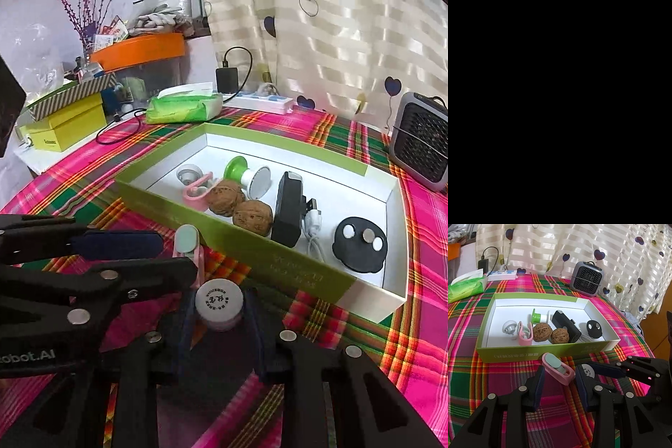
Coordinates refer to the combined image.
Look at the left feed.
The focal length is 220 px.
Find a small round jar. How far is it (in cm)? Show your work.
Pixel: (218, 303)
Edges: (219, 278), (219, 331)
Apparent size = 331 − 278 = 53 px
Actual size ≈ 3.0 cm
Distance from the camera = focal length × actual size ÷ apparent size = 220 × 3.0 ÷ 53 = 12.5 cm
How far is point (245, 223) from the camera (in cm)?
15.6
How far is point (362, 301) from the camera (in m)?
0.11
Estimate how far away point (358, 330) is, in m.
0.11
